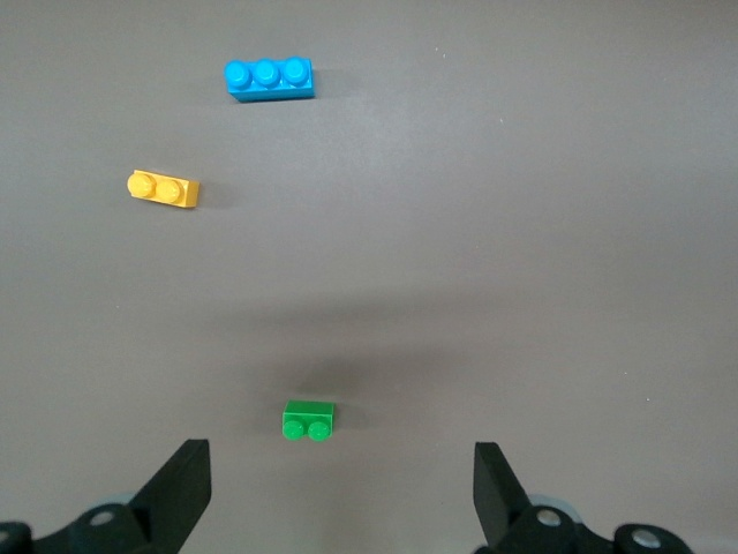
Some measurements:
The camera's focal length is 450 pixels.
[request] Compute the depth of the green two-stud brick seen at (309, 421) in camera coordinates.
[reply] Depth: 0.562 meters.
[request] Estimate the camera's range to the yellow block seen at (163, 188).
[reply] It's about 0.505 meters away.
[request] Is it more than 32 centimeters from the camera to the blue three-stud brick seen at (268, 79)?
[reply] yep
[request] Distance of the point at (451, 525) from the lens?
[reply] Depth: 0.641 meters.
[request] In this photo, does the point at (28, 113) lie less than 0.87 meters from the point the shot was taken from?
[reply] yep
